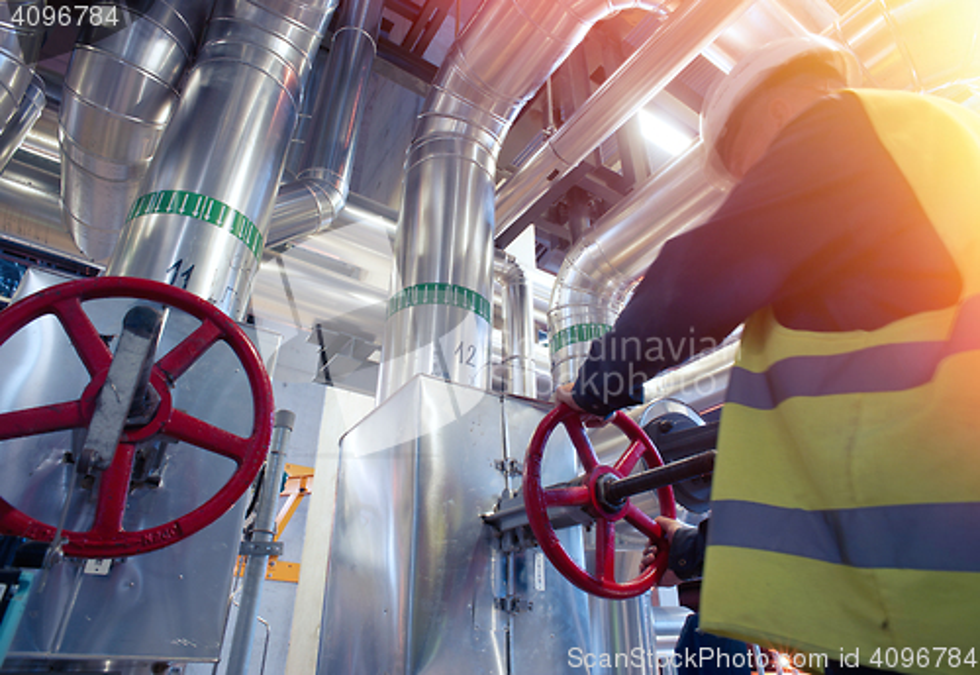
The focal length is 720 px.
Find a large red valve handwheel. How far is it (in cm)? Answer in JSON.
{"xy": [594, 505], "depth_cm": 137.0}
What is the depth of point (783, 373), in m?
0.86
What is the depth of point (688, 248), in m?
0.94
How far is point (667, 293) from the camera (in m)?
0.96
